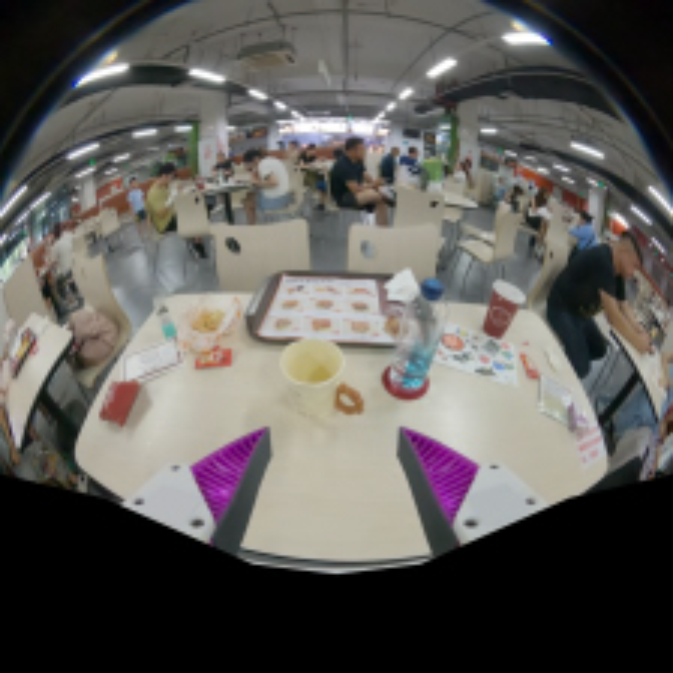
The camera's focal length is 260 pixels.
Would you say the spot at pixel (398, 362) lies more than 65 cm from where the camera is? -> no
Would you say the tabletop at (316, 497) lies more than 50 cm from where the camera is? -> no
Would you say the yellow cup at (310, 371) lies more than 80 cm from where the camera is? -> no
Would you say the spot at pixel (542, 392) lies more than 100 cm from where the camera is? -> no
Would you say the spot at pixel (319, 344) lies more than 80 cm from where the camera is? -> no
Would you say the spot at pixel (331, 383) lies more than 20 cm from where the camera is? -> yes
